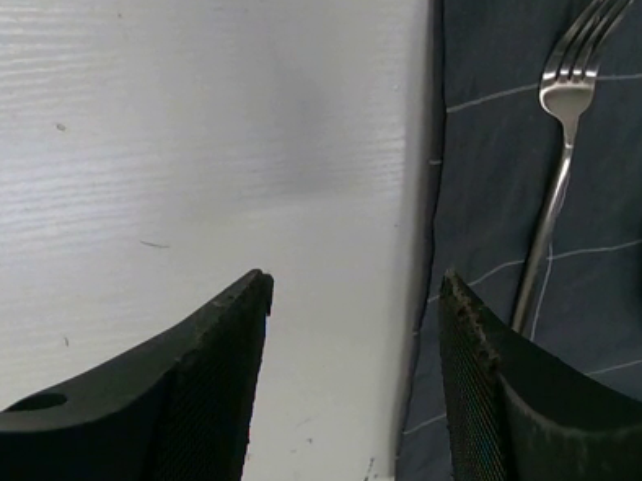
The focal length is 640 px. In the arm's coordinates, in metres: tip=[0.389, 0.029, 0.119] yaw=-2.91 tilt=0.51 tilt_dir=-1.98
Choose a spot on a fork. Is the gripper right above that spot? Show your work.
Fork: pixel (567, 77)
Going straight down, the gripper lands at: (269, 129)
Offset right in the image ≈ 0.122 m
Offset up in the image ≈ 0.012 m
Image right, in the arm's axes = (cos(yaw), sin(yaw)) = (cos(-2.91), sin(-2.91)) = (-0.973, -0.230)
Image up, in the arm's axes = (-sin(yaw), cos(yaw)) = (0.230, -0.973)
Move = offset right × image right + offset up × image up = 0.122 × (-0.973, -0.230) + 0.012 × (0.230, -0.973) = (-0.116, -0.040) m
Goal = tip + move = (0.389, 0.029) + (-0.116, -0.040) = (0.273, -0.011) m
Length of the move = √((-0.116)² + (-0.040)²) = 0.123 m
Lined up (within 0.02 m)? 0.123 ≥ 0.02, so no
